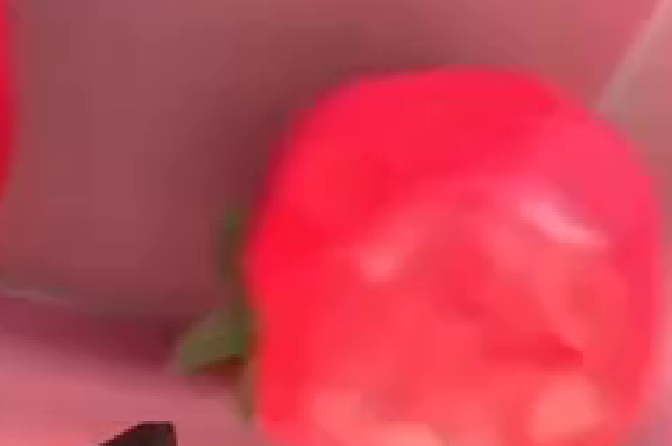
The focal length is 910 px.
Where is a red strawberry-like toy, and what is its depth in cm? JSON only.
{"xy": [450, 285], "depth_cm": 12.6}
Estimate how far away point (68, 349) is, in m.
0.163
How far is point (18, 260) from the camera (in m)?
0.163
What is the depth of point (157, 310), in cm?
18.0
